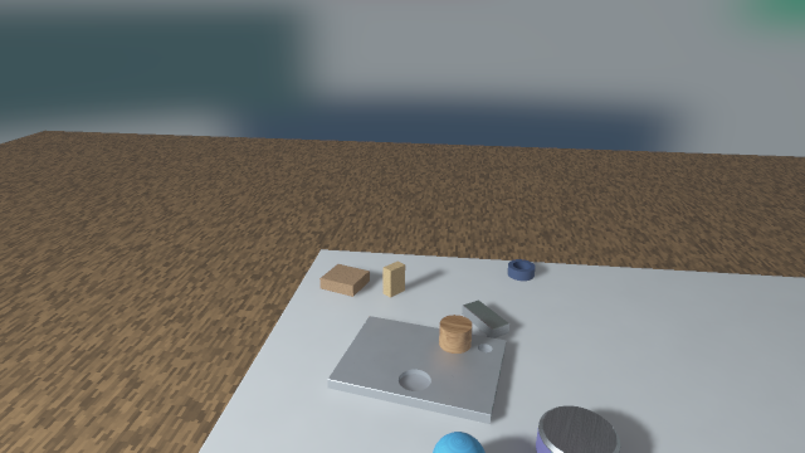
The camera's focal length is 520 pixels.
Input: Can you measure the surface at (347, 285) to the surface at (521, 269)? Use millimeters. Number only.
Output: 312
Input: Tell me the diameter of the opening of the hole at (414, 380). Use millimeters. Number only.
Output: 42
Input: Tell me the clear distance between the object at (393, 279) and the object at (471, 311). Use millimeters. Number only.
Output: 116
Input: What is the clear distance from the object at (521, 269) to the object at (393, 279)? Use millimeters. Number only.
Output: 198
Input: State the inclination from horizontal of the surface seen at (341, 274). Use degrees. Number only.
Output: 0
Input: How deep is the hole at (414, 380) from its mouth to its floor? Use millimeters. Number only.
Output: 7
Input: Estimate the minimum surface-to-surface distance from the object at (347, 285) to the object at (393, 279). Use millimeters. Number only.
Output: 41
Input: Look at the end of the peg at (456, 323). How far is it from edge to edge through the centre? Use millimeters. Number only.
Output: 45
